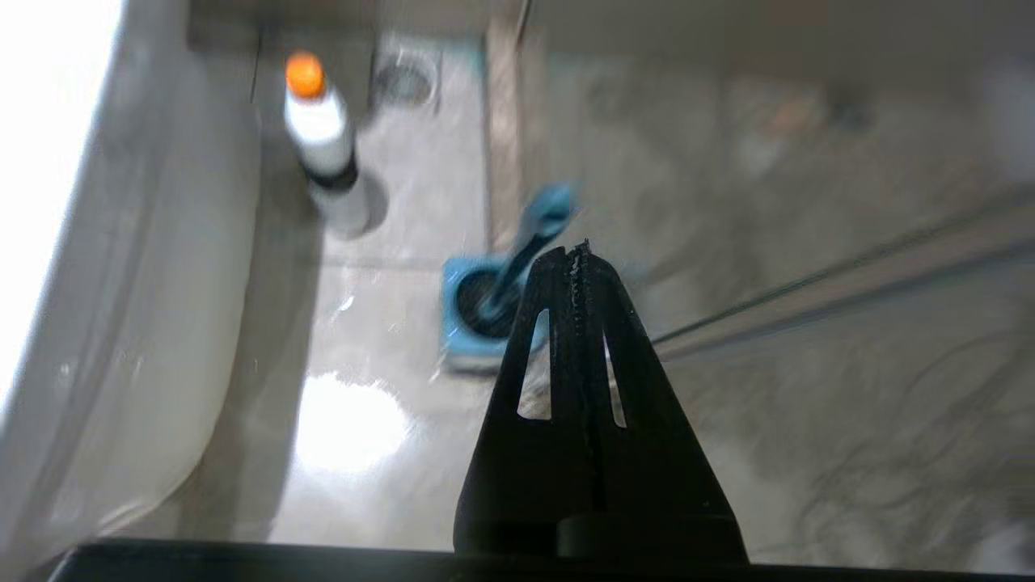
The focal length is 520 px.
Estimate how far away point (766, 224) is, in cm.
77.2
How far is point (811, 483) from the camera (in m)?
0.668
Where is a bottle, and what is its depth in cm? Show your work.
Position in the image: (318, 124)
Endpoints: (297, 152), (354, 135)
Apparent size = sqrt((354 - 297)^2 + (152 - 135)^2) = 59 px
True size ≈ 5.5 cm
Depth = focal length * true size / apparent size = 520 * 5.5 / 59 = 48.5 cm
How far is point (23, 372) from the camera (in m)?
0.231
